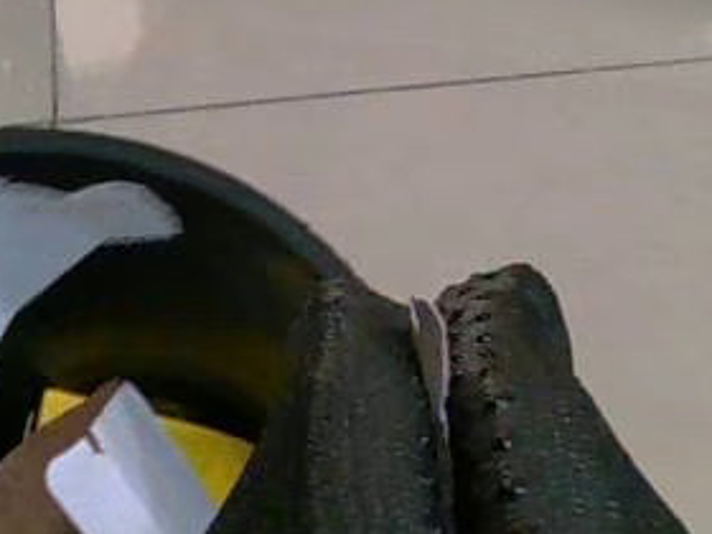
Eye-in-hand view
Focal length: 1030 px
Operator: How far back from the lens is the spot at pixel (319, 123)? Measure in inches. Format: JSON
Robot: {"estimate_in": 26.5}
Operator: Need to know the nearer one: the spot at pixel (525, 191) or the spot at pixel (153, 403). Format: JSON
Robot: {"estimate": "spot at pixel (153, 403)"}
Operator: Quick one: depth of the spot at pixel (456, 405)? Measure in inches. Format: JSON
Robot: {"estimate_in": 2.9}
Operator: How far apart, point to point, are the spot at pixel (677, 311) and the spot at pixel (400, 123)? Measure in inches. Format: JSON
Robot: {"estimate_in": 8.3}
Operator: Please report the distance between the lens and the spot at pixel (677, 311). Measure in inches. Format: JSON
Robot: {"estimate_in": 23.8}
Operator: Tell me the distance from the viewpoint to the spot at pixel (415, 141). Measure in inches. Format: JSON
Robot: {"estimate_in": 26.2}
